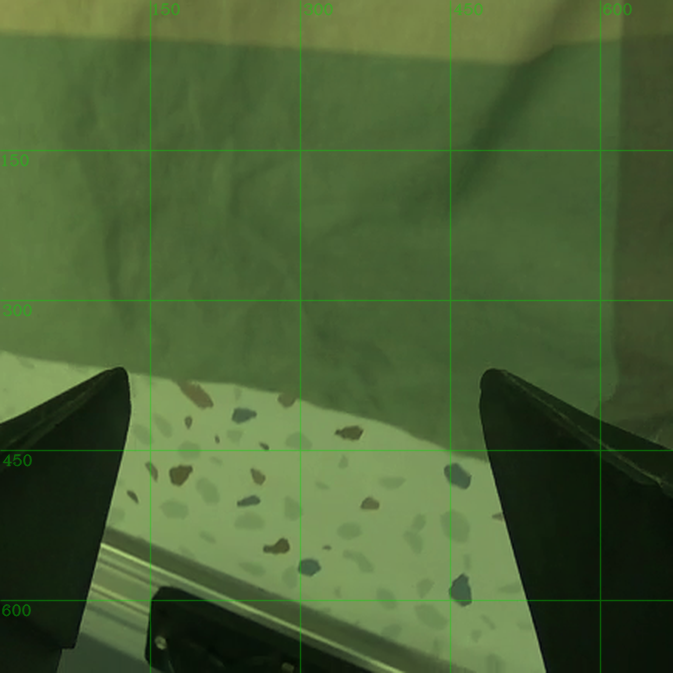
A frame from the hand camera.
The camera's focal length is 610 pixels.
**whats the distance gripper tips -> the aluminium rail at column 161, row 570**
31.0 cm

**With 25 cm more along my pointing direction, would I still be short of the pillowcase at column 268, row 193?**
no

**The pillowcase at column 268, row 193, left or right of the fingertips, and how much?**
left: 1.6 cm

